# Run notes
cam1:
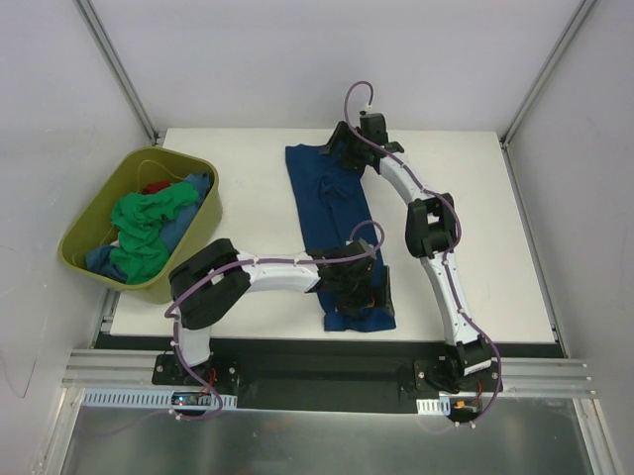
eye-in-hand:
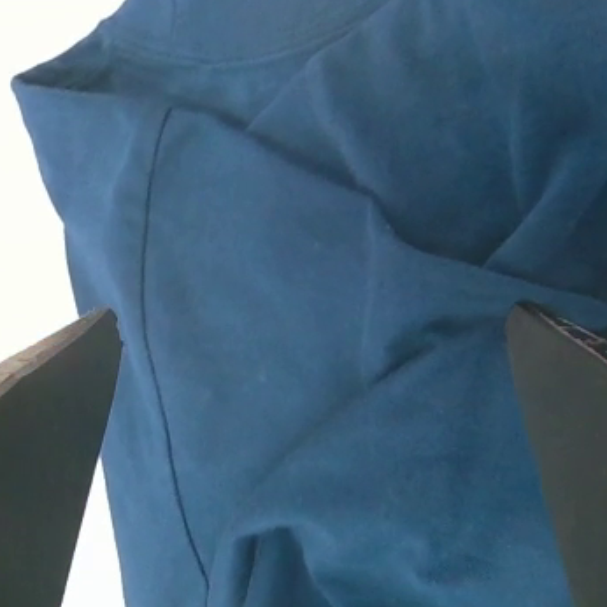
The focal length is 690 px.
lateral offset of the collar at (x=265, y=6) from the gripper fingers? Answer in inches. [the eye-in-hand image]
left: 0.6 inches
